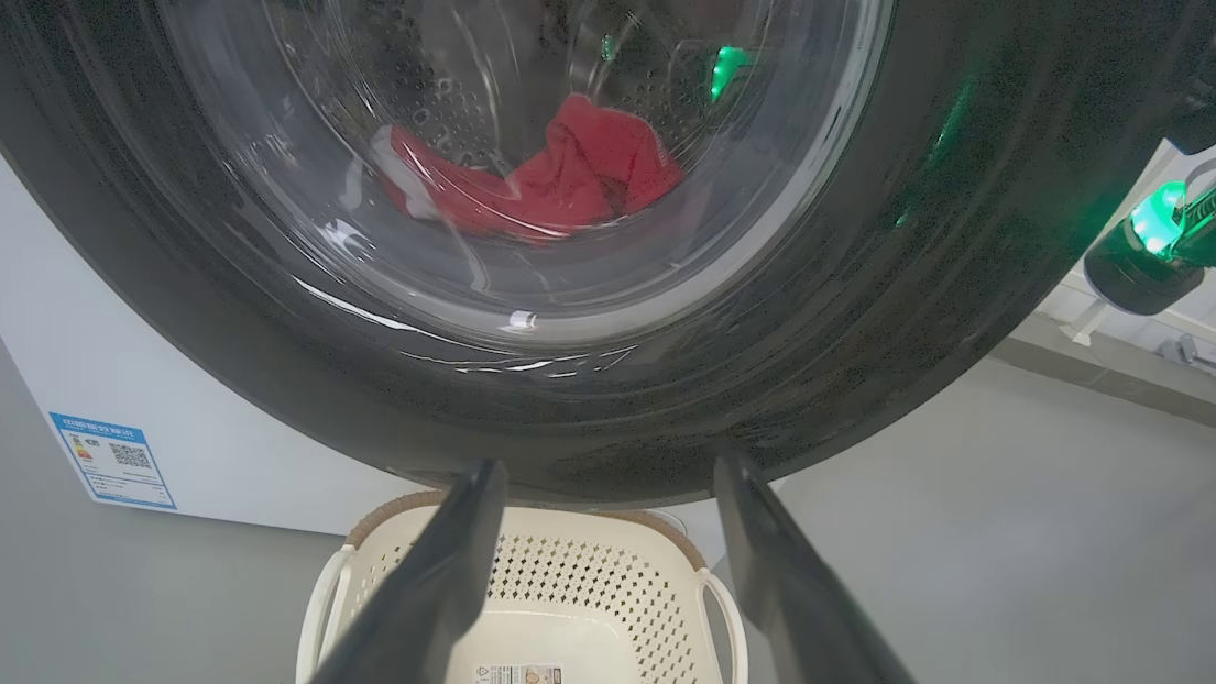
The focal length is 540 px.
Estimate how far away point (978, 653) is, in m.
0.622
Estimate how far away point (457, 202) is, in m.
0.358
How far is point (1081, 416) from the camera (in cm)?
113.7
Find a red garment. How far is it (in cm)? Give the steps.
Position in the image: (602, 172)
Opposite edges: (392, 197), (663, 148)
Span in pixels = sqrt((663 - 392)^2 + (197 - 148)^2) = 275 px
Actual span: about 17.9 cm
Depth = focal length * actual span / span in pixels = 540 * 17.9 / 275 = 35.1 cm
